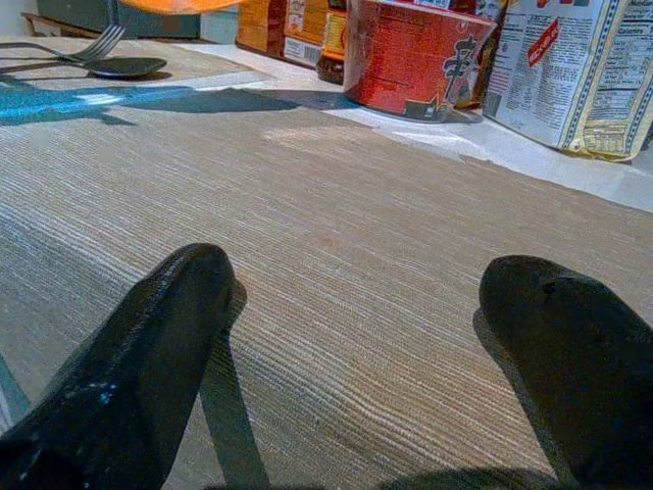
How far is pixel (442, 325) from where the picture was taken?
4.3 in.
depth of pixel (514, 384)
3.8 in.
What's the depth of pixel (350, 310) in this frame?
4.3 in.
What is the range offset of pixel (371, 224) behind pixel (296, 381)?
2.6 in.
